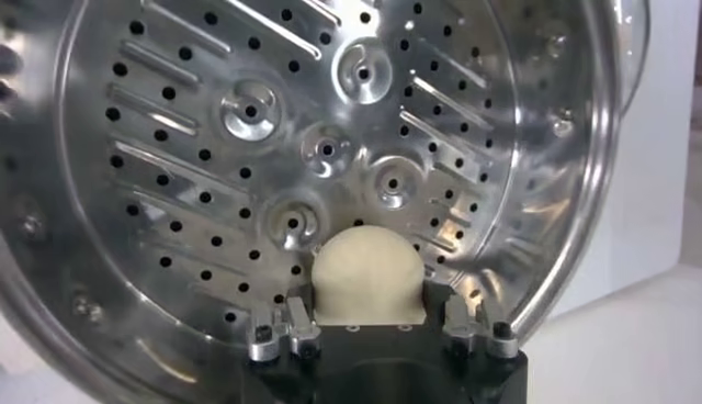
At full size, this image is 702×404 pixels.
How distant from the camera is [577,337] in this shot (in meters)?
0.493

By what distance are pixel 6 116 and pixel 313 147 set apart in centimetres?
14.6

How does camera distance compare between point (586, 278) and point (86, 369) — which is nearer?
point (86, 369)

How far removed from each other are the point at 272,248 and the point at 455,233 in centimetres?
13.8

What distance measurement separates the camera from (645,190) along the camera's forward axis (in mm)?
518

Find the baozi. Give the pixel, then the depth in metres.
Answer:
(365, 275), 0.219 metres

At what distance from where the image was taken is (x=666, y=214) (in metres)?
0.543

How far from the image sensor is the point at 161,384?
169mm

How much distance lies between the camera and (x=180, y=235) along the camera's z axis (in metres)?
0.220

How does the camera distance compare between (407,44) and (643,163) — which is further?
(643,163)

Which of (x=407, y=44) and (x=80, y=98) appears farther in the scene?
(x=407, y=44)

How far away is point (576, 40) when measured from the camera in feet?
0.653

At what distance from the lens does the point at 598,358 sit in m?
0.453

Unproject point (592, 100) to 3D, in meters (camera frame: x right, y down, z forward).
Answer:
(0.133, -0.060, 0.200)

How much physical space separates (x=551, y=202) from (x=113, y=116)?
0.875ft

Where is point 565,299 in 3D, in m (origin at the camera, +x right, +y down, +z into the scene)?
(0.305, 0.130, 0.516)

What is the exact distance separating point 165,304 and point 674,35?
0.665m

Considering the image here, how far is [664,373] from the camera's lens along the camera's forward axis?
415 millimetres
